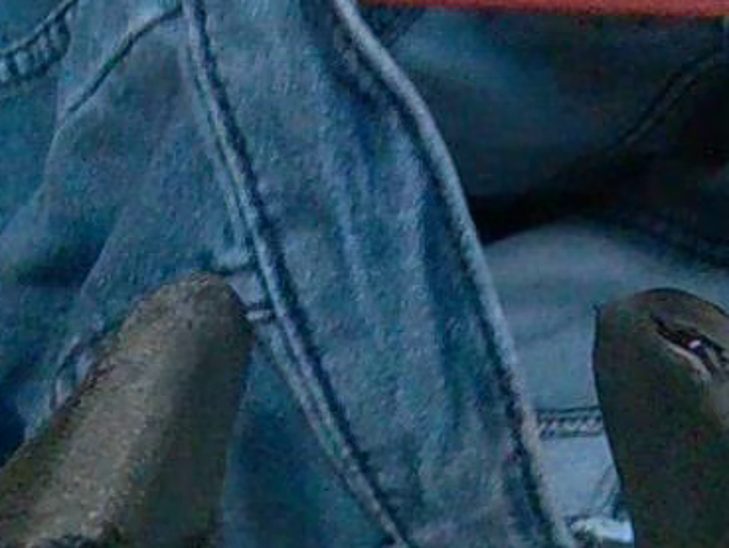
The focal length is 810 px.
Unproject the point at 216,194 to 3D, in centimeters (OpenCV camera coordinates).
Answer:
(-2.3, -1.2, 12.6)

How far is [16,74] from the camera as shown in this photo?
176 millimetres

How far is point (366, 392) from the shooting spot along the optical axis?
12.9 cm

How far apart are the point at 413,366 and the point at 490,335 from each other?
13mm

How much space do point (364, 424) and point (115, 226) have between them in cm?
5.8

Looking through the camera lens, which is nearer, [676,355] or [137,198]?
[676,355]

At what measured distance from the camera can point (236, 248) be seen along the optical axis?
0.126m

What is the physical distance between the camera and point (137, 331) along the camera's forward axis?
3.32 inches

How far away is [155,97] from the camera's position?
0.131 meters

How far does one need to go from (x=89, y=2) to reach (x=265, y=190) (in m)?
0.052

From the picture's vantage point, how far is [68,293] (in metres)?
0.160

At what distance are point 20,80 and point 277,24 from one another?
0.087 m

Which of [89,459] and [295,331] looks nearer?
[89,459]

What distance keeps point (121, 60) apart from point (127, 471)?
0.089 meters

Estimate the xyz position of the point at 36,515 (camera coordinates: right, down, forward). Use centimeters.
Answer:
(-2.5, 1.8, 6.0)

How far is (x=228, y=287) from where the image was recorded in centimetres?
11.1

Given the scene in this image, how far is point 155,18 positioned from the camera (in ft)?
0.414

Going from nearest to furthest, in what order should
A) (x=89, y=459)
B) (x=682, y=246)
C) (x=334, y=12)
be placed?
(x=89, y=459)
(x=334, y=12)
(x=682, y=246)

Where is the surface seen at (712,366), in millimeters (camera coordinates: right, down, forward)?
(33, 9, 76)

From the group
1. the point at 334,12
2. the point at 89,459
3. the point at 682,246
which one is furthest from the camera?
the point at 682,246

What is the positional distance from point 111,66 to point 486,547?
10.4 cm

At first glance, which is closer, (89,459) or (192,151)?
(89,459)

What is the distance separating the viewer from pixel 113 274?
0.477 ft
